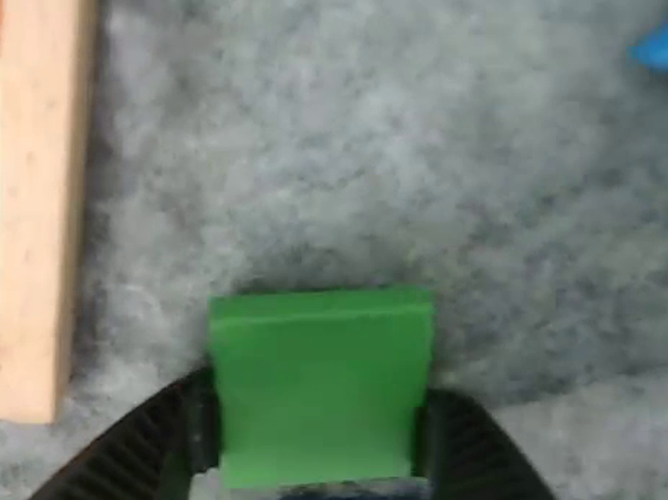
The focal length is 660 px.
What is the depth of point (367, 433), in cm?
11.5
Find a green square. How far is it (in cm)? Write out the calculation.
Location: (320, 371)
Edges: (218, 393), (426, 382)
Size in pixels = sqrt((426 - 218)^2 + (393 - 382)^2) = 208 px
Physical size: about 3.4 cm
Depth = focal length * physical size / size in pixels = 660 * 3.4 / 208 = 10.8 cm
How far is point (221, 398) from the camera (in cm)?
11.1
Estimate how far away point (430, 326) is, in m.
0.10
